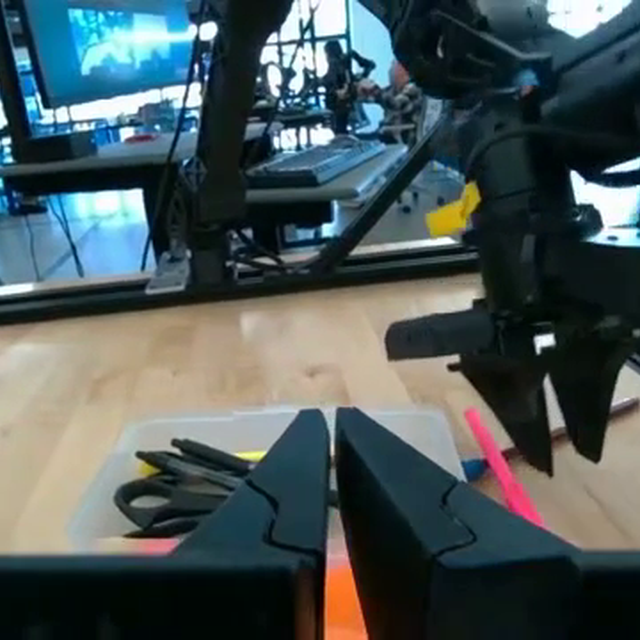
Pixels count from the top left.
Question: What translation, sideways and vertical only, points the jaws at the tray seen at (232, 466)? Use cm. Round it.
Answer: Left 4 centimeters; down 16 centimeters

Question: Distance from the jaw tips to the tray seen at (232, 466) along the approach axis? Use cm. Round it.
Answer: 23 centimeters

